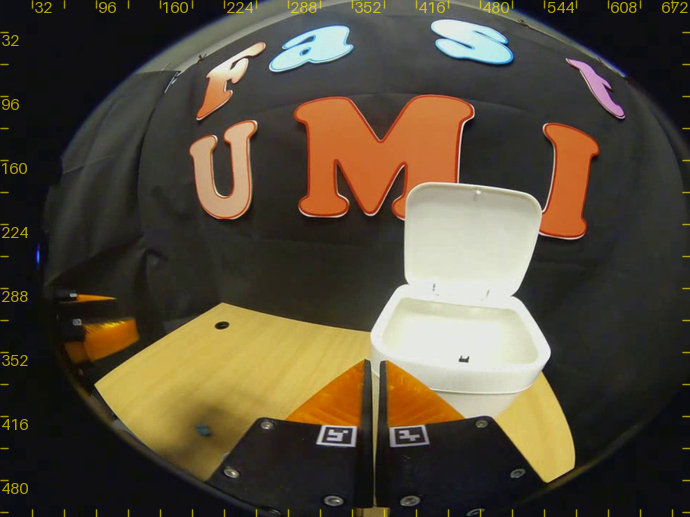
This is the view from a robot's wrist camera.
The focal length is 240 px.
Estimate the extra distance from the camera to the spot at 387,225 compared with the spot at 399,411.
37 centimetres
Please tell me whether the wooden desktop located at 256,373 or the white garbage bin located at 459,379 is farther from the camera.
the wooden desktop
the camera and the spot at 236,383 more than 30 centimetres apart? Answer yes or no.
yes
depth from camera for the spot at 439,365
18 centimetres
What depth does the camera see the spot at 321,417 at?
8 centimetres
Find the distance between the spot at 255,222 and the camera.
55 centimetres
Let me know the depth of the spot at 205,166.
52 centimetres
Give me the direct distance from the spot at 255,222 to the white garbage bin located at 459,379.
56 centimetres
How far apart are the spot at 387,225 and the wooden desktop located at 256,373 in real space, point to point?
50 centimetres
